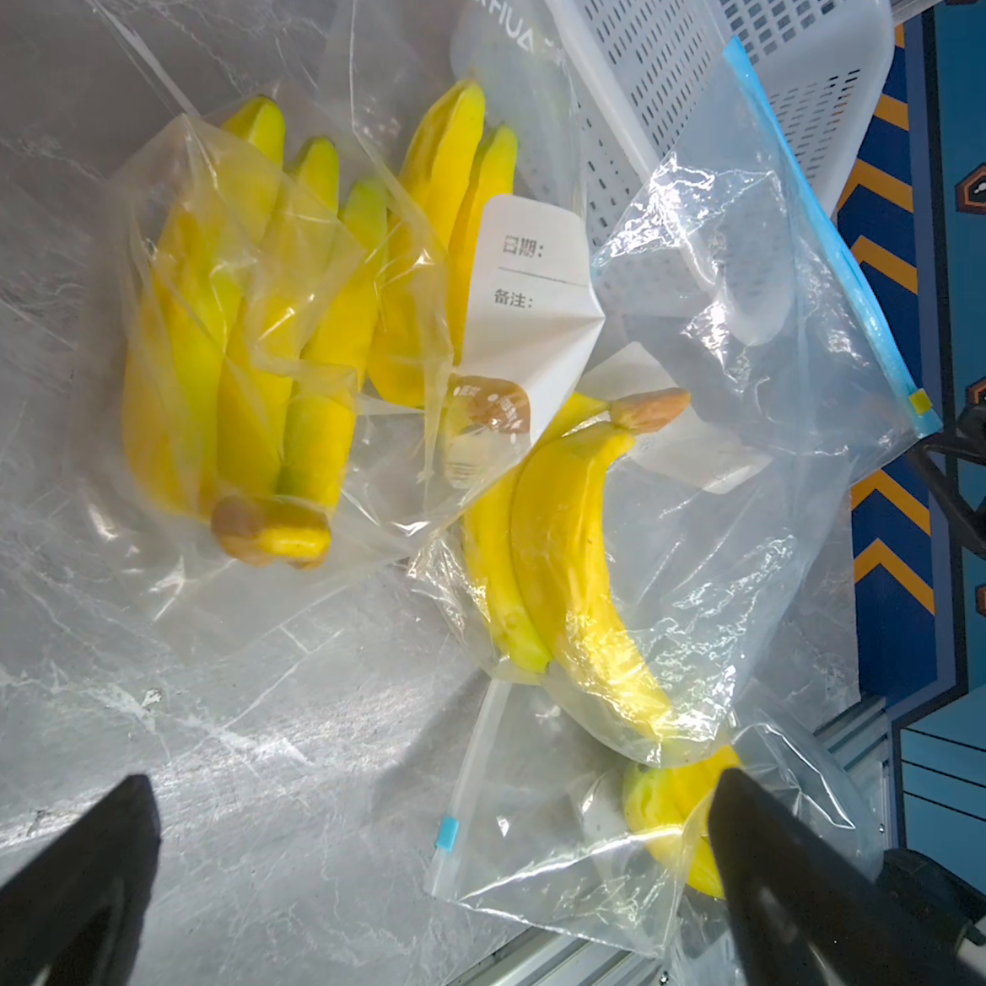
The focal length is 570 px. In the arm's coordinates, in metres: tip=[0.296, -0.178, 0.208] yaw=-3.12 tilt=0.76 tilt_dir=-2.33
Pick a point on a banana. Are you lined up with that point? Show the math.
Banana: pixel (195, 296)
Going straight down, the gripper lands at: (198, 617)
Error right in the image ≈ -0.023 m
Error up in the image ≈ 0.104 m
Image right, in the arm's axes = (cos(yaw), sin(yaw)) = (cos(-3.12), sin(-3.12)) = (-1.000, -0.022)
Image up, in the arm's axes = (-sin(yaw), cos(yaw)) = (0.022, -1.000)
Move = error right * image right + error up * image up = -0.023 * (-1.000, -0.022) + 0.104 * (0.022, -1.000) = (0.025, -0.103) m
Goal = tip + move = (0.296, -0.178) + (0.025, -0.103) = (0.321, -0.281) m
Length of the move = sqrt(0.025^2 + (-0.103)^2) = 0.106 m
Lined up (within 0.02 m)? 0.106 >= 0.02, so no
